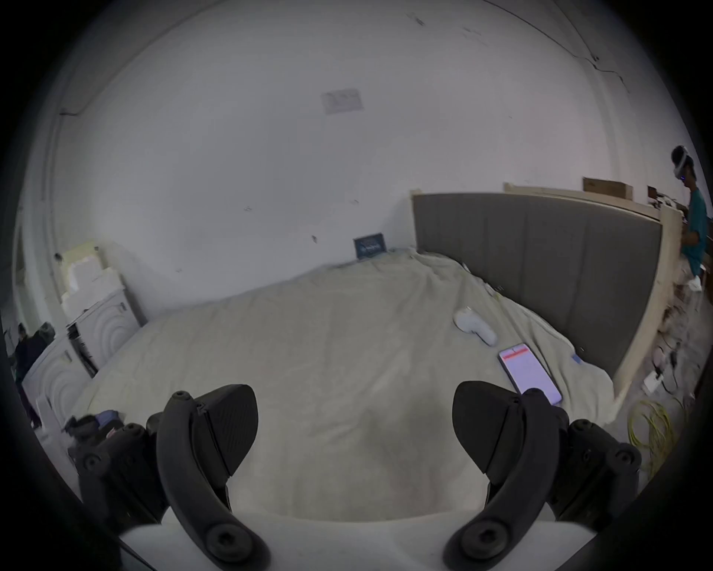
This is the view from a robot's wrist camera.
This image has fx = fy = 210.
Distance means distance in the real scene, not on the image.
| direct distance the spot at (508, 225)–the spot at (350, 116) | 105 cm |
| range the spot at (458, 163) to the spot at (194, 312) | 189 cm |
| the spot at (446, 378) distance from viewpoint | 37 cm |
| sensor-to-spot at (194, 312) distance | 101 cm |
